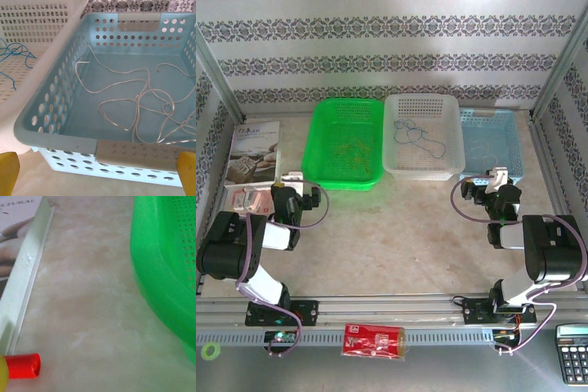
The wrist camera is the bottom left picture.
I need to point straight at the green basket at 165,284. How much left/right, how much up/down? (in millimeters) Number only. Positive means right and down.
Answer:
[22, -38]
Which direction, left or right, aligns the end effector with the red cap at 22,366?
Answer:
left
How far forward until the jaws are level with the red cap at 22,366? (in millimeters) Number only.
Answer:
42
